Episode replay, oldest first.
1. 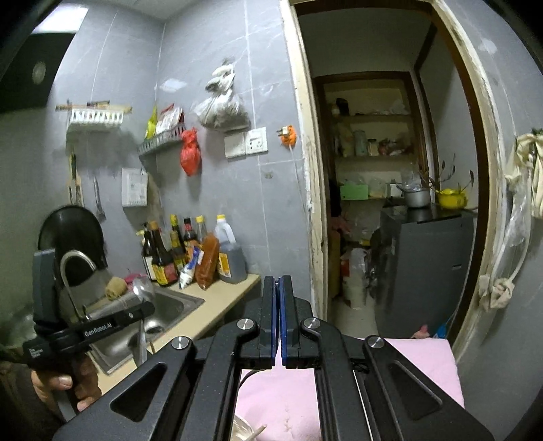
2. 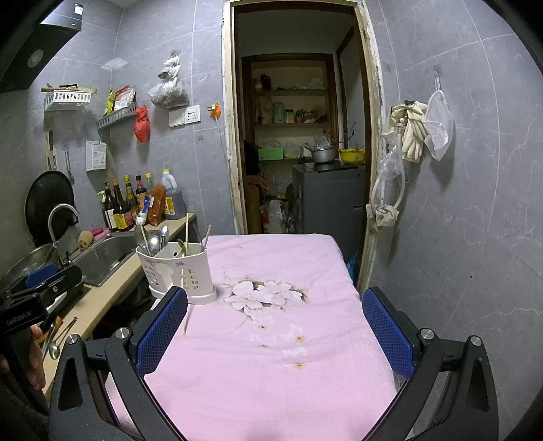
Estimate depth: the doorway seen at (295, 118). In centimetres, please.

198.5 cm.

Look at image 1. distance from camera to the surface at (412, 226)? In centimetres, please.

85.2 cm.

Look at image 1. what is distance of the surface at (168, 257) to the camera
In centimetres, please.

75.1 cm.

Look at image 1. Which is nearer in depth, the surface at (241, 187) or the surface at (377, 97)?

The surface at (241, 187).

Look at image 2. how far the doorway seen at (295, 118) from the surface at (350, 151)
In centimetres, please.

94.4 cm.

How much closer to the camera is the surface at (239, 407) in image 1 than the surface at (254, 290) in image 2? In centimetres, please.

21.3 cm.

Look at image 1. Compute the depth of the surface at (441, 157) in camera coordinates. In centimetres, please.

113.9 cm.

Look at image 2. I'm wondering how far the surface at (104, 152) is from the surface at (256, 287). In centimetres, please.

106.5 cm.

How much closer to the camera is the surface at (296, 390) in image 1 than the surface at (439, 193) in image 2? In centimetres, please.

30.2 cm.

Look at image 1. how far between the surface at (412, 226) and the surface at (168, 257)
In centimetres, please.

110.1 cm.

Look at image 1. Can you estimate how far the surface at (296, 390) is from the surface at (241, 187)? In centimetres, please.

65.7 cm.

